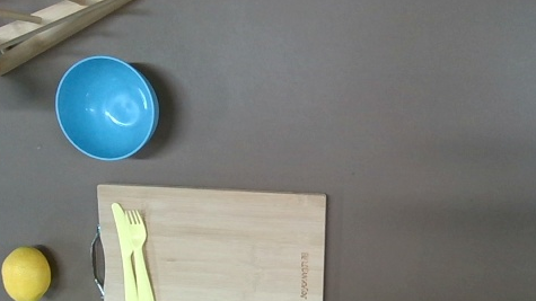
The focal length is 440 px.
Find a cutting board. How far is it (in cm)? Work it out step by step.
Pixel: (234, 257)
Opposite edges: (105, 263), (322, 273)
Apparent size = sqrt((322 - 105)^2 + (273 - 263)^2) = 217 px
True size: about 32.5 cm
Depth = focal length * true size / apparent size = 440 * 32.5 / 217 = 65.9 cm
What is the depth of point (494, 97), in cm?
58.1
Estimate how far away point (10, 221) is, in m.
0.656
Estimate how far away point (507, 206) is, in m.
0.603
